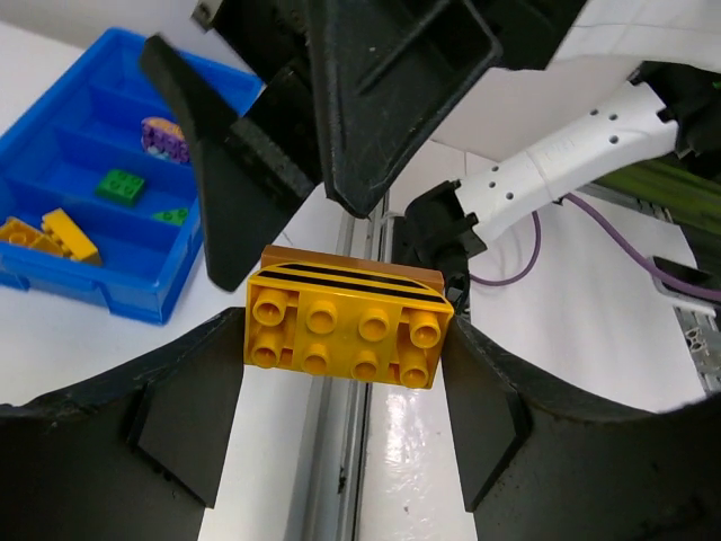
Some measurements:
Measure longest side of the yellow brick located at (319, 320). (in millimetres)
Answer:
About 61 millimetres.
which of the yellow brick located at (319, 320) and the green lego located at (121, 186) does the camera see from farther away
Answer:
the green lego
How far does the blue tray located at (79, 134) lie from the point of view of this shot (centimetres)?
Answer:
Around 48 centimetres.
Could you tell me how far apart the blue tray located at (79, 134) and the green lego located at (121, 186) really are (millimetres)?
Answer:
approx 67 millimetres
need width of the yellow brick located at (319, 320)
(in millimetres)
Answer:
It's about 37 millimetres across.
